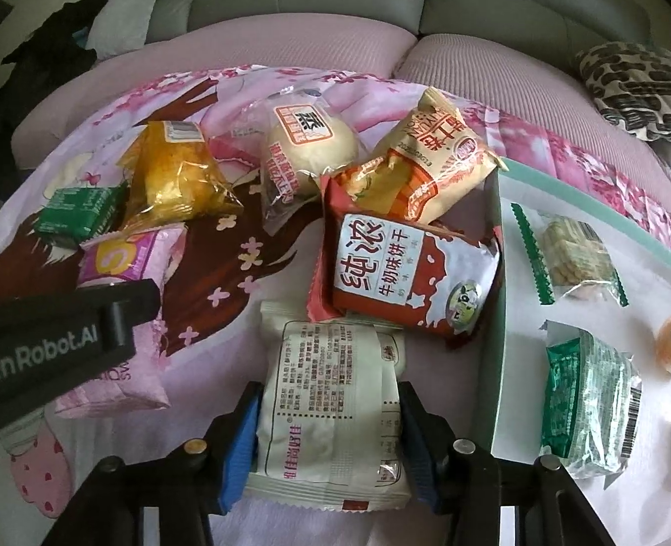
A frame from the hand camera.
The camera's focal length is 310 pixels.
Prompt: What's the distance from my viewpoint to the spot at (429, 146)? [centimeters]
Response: 13.8 cm

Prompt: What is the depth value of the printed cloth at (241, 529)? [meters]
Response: 0.085 m

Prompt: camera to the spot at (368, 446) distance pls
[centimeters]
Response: 8.9 cm

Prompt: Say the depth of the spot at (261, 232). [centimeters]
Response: 16.4 cm

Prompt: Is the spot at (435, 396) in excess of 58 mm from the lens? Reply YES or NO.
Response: YES

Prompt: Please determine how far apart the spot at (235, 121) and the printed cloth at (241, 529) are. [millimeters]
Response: 223 mm

